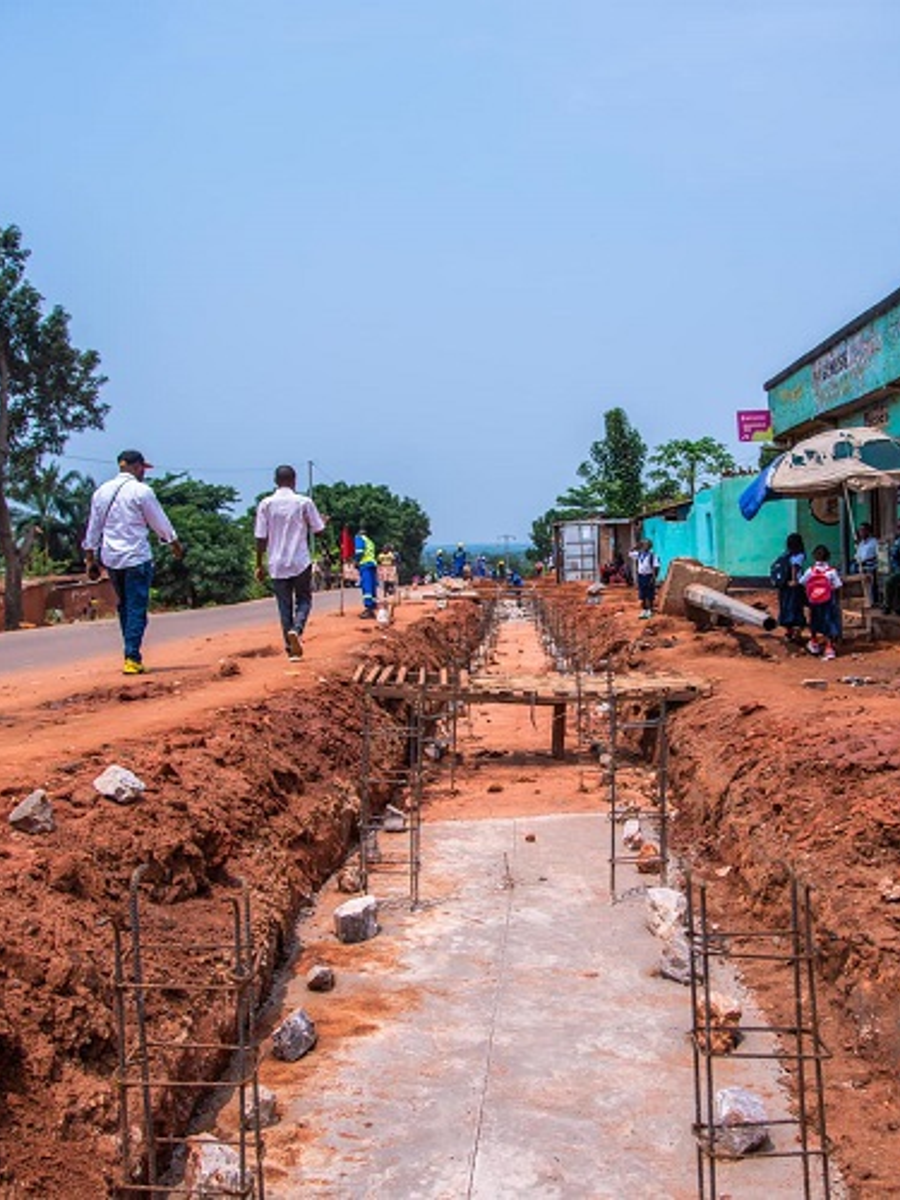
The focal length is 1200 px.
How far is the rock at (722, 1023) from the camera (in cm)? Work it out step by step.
Opposite edges: (719, 993), (719, 1055)
Real size ≈ 26.4 cm
Size in pixels = 1055 − 993 = 62 px
Distance = focal length × real size ÷ size in pixels = 1200 × 26.4 ÷ 62 = 511.0 cm
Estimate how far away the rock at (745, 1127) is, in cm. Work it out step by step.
Opposite edges: (735, 1086), (735, 1159)
Real size ≈ 25.4 cm
Size in pixels = 1159 − 1086 = 73 px
Distance = focal length × real size ÷ size in pixels = 1200 × 25.4 ÷ 73 = 417.5 cm
